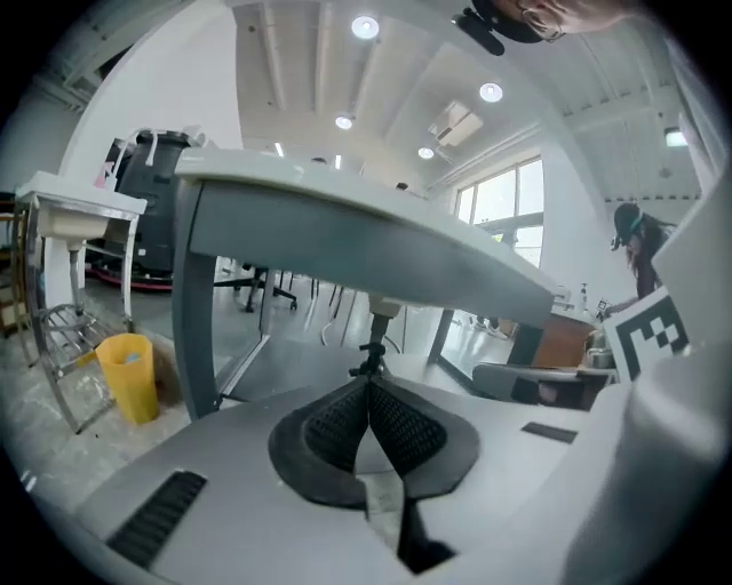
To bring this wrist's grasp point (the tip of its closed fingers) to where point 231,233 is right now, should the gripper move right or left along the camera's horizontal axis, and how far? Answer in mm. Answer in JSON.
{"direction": "left", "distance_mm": 147}

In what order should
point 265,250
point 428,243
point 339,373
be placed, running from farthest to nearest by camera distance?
1. point 339,373
2. point 428,243
3. point 265,250

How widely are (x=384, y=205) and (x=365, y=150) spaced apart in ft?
22.090

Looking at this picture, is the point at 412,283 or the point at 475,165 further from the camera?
the point at 475,165

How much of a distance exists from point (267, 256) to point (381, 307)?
0.890 feet

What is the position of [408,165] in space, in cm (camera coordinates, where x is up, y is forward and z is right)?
(462.9, 541.2, 150.8)

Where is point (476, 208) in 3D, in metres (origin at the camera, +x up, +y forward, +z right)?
(2.616, 4.617, 3.420)

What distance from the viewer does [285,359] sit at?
429 mm

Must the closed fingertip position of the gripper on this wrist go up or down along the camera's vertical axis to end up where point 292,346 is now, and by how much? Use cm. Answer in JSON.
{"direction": "down", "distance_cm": 12.1}

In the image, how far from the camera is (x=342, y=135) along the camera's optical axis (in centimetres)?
456.9

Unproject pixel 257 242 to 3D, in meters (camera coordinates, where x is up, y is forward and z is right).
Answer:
(0.049, 0.155, -0.111)

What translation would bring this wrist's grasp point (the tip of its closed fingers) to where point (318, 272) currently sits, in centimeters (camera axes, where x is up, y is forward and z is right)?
(7.3, 6.6, -5.9)

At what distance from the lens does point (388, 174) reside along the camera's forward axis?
5.470 meters

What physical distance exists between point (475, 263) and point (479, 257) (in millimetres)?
12

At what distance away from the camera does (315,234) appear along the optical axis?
167 mm

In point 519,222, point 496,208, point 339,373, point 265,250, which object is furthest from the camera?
point 496,208

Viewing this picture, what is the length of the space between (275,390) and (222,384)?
4.27 inches

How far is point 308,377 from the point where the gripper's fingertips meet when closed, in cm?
35.1

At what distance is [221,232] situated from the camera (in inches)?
5.62

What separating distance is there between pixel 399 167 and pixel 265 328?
22.653 ft

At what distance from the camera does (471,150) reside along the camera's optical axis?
3.934 m

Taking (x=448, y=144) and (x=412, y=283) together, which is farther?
(x=448, y=144)

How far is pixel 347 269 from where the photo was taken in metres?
0.182

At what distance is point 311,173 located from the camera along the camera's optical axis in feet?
0.476

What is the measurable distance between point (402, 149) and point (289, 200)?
23.340 ft

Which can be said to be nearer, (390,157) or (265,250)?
(265,250)

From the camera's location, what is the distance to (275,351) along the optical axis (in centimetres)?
45.2
